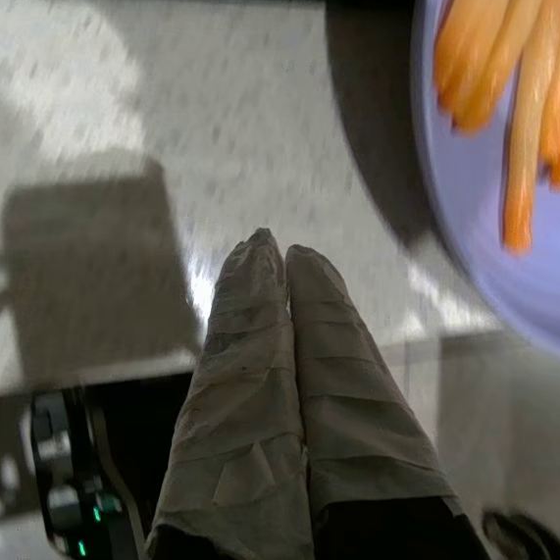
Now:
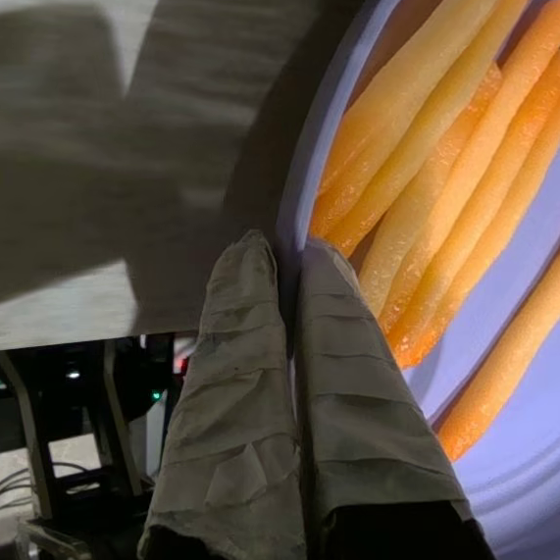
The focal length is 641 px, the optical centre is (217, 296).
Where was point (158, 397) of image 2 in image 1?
hidden
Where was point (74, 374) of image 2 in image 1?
hidden
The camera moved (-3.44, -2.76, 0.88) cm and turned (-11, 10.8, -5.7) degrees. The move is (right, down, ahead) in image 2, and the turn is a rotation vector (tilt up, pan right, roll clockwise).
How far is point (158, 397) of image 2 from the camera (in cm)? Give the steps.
Match in image 1: hidden, so can't triangulate
Estimated depth ~ 92.7 cm
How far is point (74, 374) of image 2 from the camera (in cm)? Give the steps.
Match in image 1: hidden, so can't triangulate
Estimated depth ~ 83.6 cm
